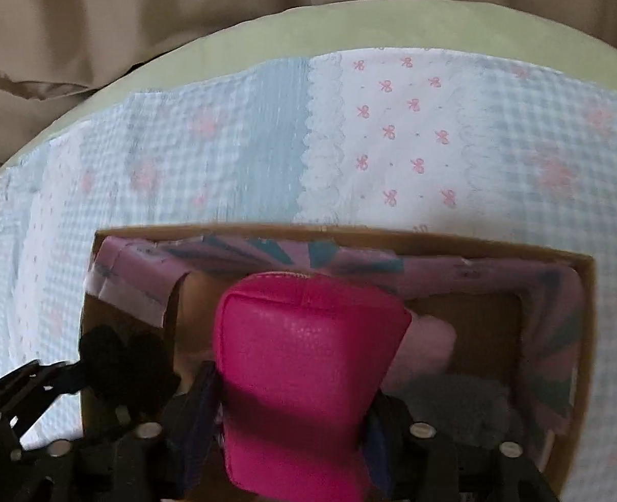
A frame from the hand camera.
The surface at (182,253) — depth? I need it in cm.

Roughly 20.0 cm.

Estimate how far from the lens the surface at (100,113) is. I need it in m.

Roughly 0.428 m.

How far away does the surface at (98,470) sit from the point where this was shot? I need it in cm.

Roughly 5.1 cm.

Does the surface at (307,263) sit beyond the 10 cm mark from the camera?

Yes.

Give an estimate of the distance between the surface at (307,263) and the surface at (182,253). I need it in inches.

Roughly 3.3 in.

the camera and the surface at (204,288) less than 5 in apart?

No.

